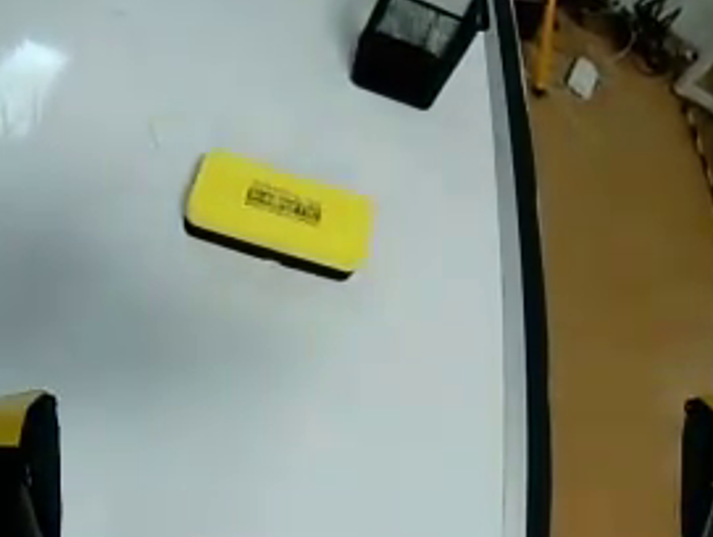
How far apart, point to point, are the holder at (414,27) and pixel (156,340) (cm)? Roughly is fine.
28 centimeters

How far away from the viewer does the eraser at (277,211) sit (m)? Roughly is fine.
0.33 meters

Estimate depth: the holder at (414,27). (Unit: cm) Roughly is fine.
37 centimeters

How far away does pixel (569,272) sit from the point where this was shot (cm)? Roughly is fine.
150 centimeters

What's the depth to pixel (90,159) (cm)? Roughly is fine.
32 centimeters

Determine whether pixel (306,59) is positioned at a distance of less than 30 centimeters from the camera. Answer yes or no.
no

